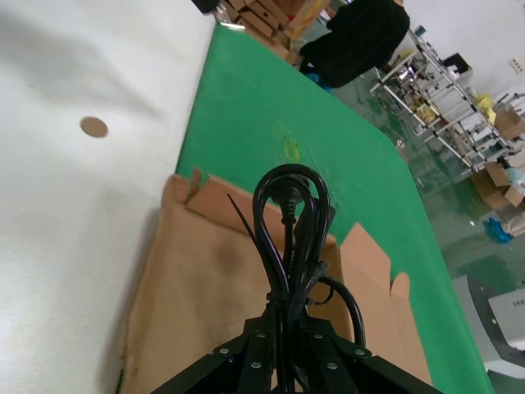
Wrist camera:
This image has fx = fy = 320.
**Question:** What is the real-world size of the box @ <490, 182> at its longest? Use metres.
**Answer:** Approx. 0.602 m

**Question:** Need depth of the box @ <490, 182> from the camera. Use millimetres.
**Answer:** Approx. 4673 mm

